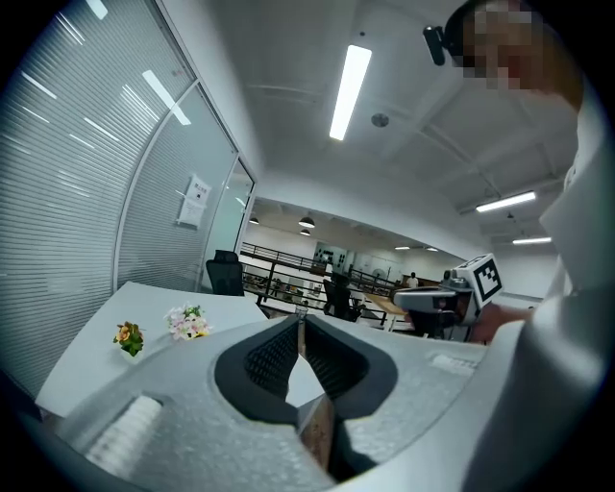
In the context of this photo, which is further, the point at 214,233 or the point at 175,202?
the point at 214,233

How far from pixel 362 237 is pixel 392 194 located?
5.246ft

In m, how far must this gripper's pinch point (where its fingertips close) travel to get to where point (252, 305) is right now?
1.158

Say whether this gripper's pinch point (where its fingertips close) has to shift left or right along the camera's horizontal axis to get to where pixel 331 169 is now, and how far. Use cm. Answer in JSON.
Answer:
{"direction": "right", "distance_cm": 53.9}

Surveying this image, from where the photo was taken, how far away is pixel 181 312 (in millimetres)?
454

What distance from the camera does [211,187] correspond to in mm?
1415

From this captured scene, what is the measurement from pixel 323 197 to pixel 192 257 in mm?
2357

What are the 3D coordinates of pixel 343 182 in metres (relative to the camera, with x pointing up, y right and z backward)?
(1.253, 0.796, -2.754)

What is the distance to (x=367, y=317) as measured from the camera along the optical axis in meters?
2.758

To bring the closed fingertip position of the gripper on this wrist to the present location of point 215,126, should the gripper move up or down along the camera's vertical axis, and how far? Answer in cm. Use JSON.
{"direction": "up", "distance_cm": 125.1}

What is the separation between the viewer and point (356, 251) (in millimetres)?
4114

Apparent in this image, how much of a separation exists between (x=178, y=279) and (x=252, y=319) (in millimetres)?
998

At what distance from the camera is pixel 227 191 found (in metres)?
1.790

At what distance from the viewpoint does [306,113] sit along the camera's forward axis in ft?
6.333

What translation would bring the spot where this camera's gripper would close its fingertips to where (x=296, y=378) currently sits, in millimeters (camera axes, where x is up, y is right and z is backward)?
(-514, -40, -372)

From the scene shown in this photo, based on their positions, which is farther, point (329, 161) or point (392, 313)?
point (329, 161)

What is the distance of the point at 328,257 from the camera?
4.132 m

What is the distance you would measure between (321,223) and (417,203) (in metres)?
2.518

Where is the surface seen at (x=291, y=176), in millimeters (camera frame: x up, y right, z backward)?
(1340, -248, -2715)

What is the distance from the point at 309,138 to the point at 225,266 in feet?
9.095

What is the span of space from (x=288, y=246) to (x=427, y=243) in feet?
11.834

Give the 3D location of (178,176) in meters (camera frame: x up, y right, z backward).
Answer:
(0.561, -1.043, -0.913)

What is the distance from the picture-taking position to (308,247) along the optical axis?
164.62 inches

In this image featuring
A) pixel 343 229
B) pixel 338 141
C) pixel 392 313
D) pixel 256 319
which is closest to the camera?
pixel 256 319

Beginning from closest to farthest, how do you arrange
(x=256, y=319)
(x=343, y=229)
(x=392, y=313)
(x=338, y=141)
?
(x=256, y=319), (x=392, y=313), (x=338, y=141), (x=343, y=229)

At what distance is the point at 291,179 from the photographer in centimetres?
271.5

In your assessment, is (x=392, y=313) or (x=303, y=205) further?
(x=303, y=205)
